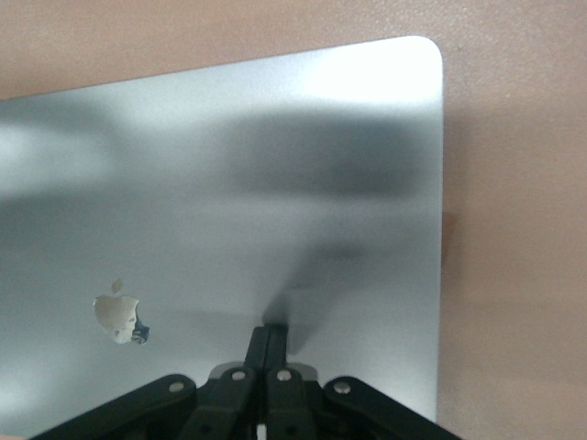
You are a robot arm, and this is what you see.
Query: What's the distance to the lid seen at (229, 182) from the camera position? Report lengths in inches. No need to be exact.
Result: 6 inches
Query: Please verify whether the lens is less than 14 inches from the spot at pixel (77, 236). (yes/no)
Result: yes
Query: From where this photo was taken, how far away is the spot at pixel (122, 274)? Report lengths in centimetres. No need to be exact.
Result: 17 centimetres
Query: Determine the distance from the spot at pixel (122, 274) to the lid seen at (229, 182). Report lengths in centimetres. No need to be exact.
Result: 8 centimetres
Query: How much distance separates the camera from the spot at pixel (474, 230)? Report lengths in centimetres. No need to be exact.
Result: 13 centimetres
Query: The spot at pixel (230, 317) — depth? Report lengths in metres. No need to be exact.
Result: 0.16 metres
